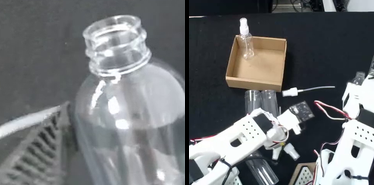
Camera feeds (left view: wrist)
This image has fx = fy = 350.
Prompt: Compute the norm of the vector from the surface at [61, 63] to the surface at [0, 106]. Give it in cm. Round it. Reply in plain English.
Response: Just about 5 cm.

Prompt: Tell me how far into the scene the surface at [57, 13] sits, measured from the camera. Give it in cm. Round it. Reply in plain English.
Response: Its depth is about 22 cm.

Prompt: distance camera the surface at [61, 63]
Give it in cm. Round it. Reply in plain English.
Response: It's roughly 22 cm from the lens.

